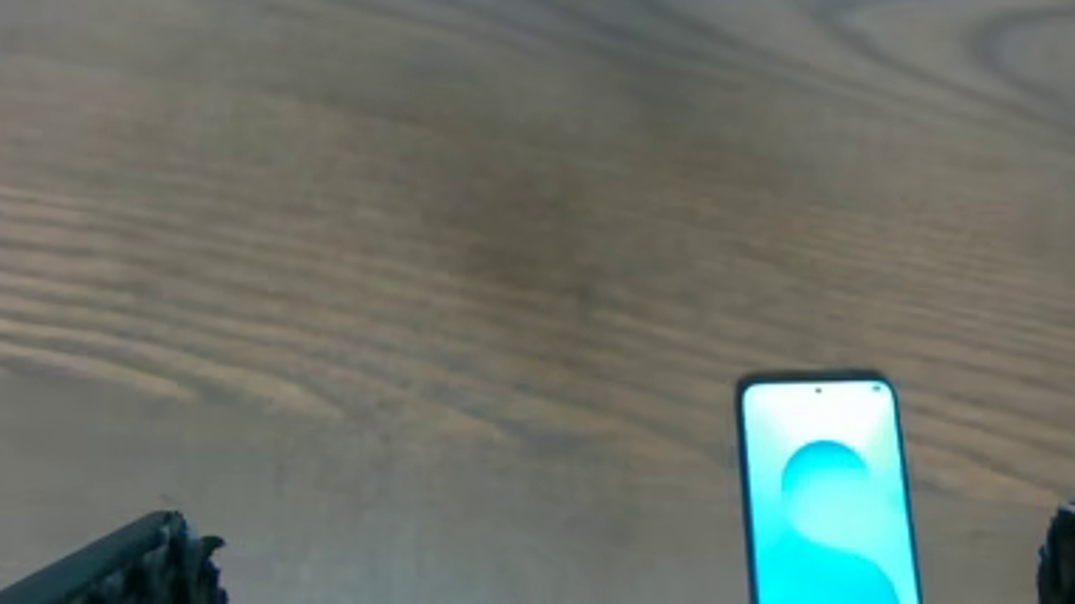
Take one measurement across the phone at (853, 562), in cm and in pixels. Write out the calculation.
Real size ≈ 7.3 cm
Opposite edges: (753, 571), (916, 557)
Apparent size = √((916 - 753)² + (571 - 557)²) = 164 px
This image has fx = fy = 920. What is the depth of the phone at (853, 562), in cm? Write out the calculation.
Distance = focal length · real size / apparent size = 920 · 7.3 / 164 = 41.0 cm
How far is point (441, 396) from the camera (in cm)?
39.9
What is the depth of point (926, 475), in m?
0.424
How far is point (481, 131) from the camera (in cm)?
44.1
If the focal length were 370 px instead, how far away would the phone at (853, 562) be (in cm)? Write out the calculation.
Distance = focal length · real size / apparent size = 370 · 7.3 / 164 = 16.5 cm
